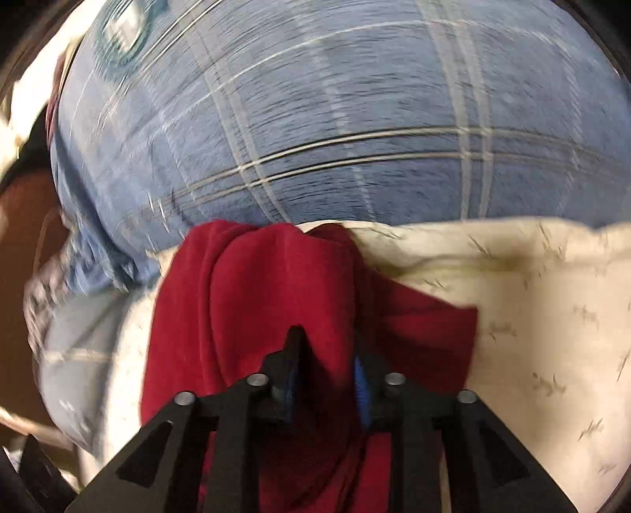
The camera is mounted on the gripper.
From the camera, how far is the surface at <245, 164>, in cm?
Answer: 18.5 centimetres
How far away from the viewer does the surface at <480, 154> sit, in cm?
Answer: 12.2 centimetres
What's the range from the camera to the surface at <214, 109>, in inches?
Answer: 6.2 inches
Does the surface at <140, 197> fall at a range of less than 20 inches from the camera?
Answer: yes
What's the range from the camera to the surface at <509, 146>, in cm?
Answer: 10.8 centimetres
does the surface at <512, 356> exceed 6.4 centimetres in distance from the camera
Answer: yes
